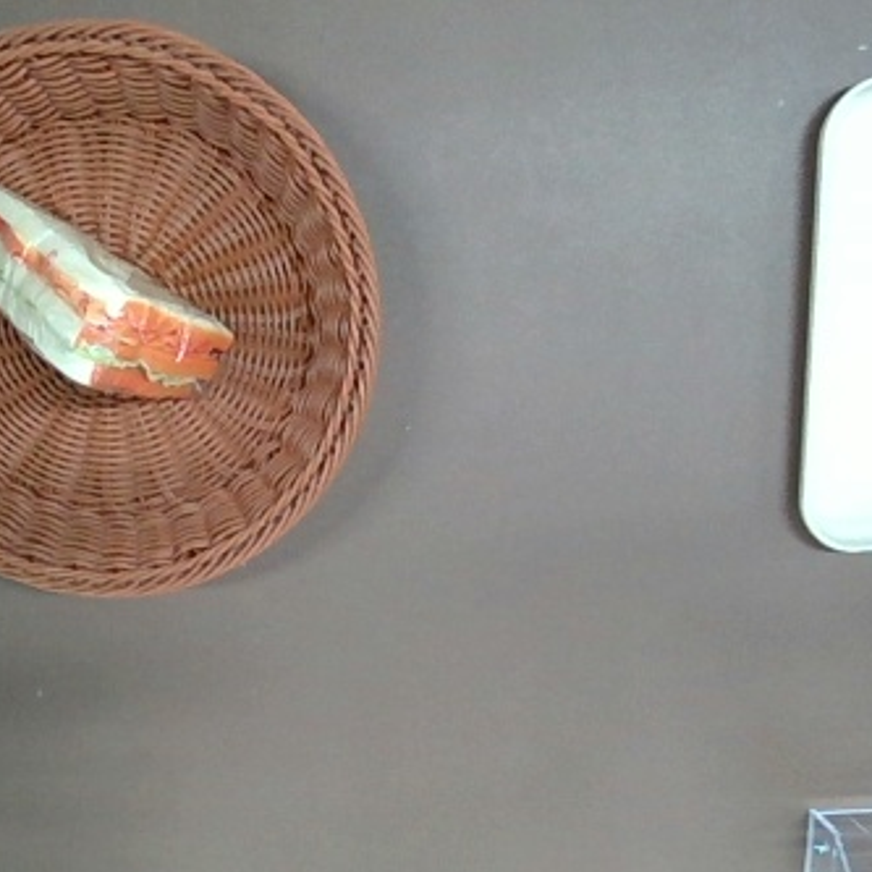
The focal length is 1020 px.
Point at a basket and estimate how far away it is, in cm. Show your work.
Location: (116, 124)
Edges: (100, 22), (100, 593)
Apparent size = 593 - 22 = 571 px
Physical size: about 29.3 cm
Distance from the camera = focal length * physical size / apparent size = 1020 * 29.3 / 571 = 52.3 cm
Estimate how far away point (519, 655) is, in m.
0.631
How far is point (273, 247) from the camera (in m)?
0.561
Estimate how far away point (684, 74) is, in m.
0.554
